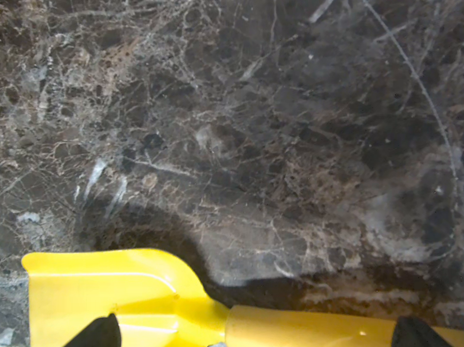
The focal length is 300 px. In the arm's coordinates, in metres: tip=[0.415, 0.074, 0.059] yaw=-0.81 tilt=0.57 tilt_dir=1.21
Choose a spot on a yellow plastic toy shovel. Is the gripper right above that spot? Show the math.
Yellow plastic toy shovel: pixel (116, 290)
Going straight down, the gripper lands at: (281, 279)
Gap right in the image ≈ -0.077 m
Gap up in the image ≈ -0.007 m
Image right, in the arm's axes = (cos(yaw), sin(yaw)) = (cos(-0.81), sin(-0.81)) = (0.689, -0.724)
Image up, in the arm's axes = (-sin(yaw), cos(yaw)) = (0.724, 0.689)
Move = gap right × image right + gap up × image up = -0.077 × (0.689, -0.724) + (-0.007) × (0.724, 0.689) = (-0.058, 0.051) m
New position = tip + move = (0.415, 0.074) + (-0.058, 0.051) = (0.357, 0.125) m
Distance to move = √((-0.058)² + 0.051²) = 0.077 m
Lined up (within 0.02 m)? 0.077 ≥ 0.02, so no
